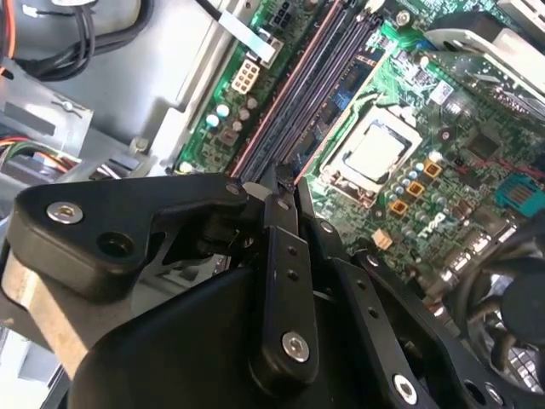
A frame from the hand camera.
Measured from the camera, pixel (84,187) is 79 mm away.
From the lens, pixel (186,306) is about 69 mm away.
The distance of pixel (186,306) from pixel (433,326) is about 69 mm.
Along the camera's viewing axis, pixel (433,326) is 94 mm out.
